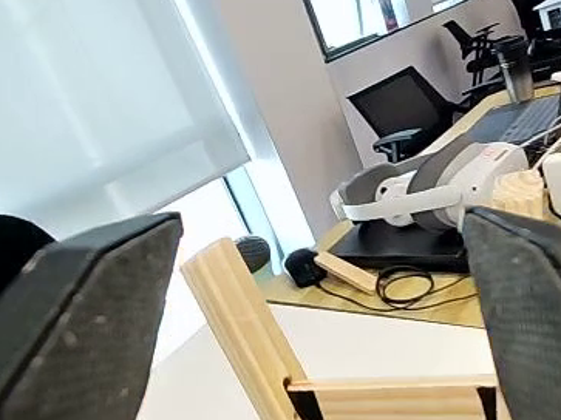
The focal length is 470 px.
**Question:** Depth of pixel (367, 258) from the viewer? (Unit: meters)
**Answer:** Roughly 0.689 meters from the viewpoint.

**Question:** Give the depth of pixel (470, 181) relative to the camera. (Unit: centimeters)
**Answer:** Roughly 57.3 centimeters.

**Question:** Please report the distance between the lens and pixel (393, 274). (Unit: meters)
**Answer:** Pixel (393, 274) sits about 0.646 meters away.

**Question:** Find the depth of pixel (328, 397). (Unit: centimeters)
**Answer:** Depth: 26.8 centimeters.

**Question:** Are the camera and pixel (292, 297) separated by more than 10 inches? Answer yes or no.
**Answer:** yes

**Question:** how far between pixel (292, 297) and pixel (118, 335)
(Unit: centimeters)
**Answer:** Around 65.2 centimeters, point to point.

